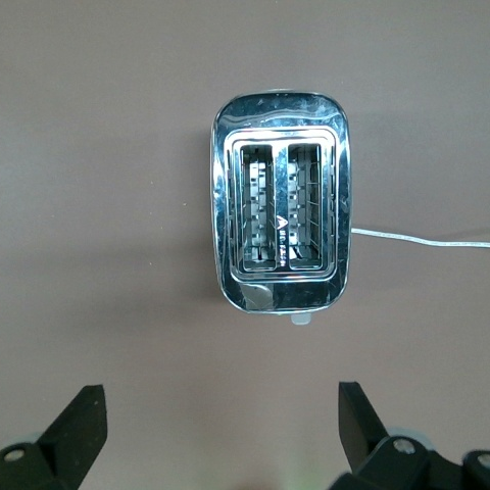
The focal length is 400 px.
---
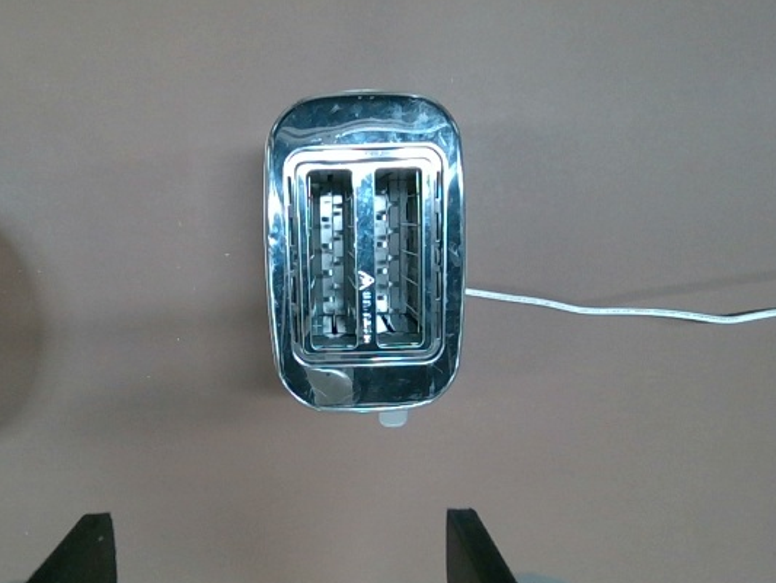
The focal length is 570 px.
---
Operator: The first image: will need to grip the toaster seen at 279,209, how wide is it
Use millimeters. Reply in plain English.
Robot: The span of the toaster seen at 279,209 from edge to edge is 153mm.
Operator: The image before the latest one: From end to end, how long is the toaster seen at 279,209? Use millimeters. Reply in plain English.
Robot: The estimated length of the toaster seen at 279,209 is 244mm.
